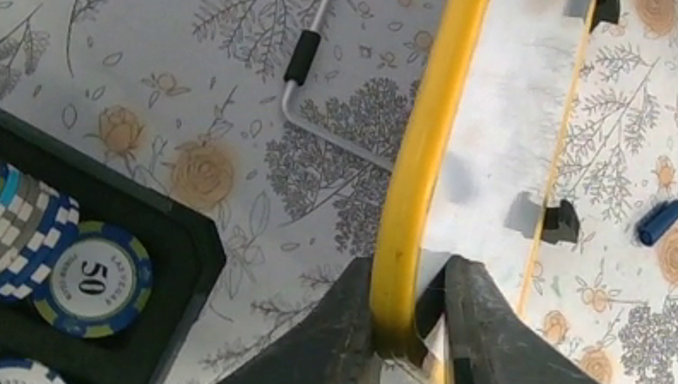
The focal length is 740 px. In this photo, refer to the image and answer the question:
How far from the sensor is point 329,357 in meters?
0.09

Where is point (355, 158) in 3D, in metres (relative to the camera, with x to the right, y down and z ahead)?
(0.010, -0.017, 0.369)

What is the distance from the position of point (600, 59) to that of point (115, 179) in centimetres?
31.5

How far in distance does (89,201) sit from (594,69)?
1.039ft

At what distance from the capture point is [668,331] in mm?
446

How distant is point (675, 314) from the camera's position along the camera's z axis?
1.475ft

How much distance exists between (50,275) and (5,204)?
0.03 m

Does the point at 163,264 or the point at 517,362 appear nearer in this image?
the point at 517,362

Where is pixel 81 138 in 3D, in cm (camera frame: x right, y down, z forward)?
(-10.4, -2.2, 31.8)

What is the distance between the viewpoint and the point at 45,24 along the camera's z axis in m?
0.32

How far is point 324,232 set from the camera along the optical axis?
357 millimetres

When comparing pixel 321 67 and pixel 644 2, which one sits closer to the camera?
pixel 321 67

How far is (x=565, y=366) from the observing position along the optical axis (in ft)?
0.28

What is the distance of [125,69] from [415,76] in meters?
0.14

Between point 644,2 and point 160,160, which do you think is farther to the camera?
point 644,2

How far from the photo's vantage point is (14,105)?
0.31 m

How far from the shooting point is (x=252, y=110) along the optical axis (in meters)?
0.35

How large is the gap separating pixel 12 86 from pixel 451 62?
0.782ft

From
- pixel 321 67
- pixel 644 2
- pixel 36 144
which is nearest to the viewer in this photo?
pixel 36 144

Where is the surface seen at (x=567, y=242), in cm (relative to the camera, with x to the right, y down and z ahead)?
(13.0, 2.8, 40.4)

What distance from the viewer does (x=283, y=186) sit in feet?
1.15

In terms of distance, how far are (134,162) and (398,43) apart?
149mm

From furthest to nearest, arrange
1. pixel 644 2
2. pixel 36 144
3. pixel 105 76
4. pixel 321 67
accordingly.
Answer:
pixel 644 2 > pixel 321 67 > pixel 105 76 > pixel 36 144
